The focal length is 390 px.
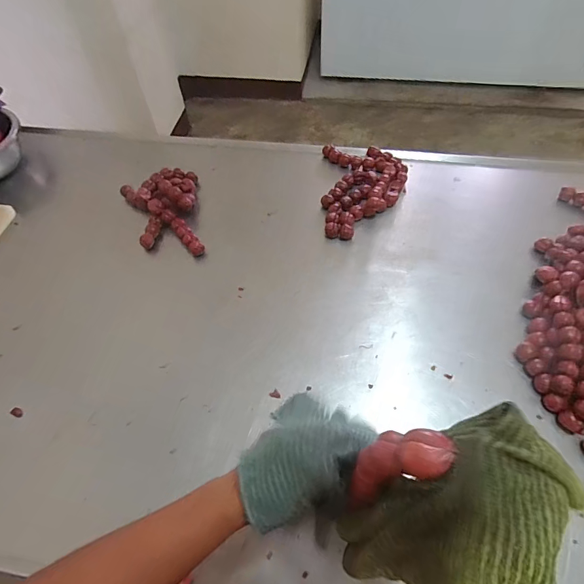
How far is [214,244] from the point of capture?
951 millimetres

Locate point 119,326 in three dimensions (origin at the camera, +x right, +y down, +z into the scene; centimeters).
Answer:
(-40.1, 8.0, 90.0)

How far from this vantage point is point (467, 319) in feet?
2.623

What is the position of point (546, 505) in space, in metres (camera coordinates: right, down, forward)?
(0.171, 0.143, 0.260)

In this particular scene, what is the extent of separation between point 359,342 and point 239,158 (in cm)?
63.9

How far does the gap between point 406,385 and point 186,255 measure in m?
0.579

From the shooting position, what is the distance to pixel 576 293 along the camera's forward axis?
726 millimetres

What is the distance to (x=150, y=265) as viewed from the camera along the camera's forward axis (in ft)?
3.037

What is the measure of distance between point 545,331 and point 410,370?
0.885 feet

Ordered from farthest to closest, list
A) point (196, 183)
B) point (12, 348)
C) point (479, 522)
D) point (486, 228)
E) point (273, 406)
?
point (196, 183)
point (486, 228)
point (12, 348)
point (273, 406)
point (479, 522)

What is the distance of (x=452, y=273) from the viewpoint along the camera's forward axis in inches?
34.01

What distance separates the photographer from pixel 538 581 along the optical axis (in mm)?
255

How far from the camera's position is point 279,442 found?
16.48 inches

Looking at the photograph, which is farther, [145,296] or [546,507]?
[145,296]

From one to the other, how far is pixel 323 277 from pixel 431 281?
0.777 feet

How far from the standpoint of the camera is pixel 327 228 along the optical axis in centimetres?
93.0

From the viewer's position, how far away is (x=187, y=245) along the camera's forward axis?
3.007ft

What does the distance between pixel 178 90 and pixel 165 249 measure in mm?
1740

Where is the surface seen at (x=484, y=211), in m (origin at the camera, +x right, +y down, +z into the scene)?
(0.481, -0.201, 0.969)

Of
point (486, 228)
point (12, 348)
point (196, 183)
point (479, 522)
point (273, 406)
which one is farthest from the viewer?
point (196, 183)

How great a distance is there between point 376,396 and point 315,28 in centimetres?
256.4

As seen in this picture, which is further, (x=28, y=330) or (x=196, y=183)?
(x=196, y=183)
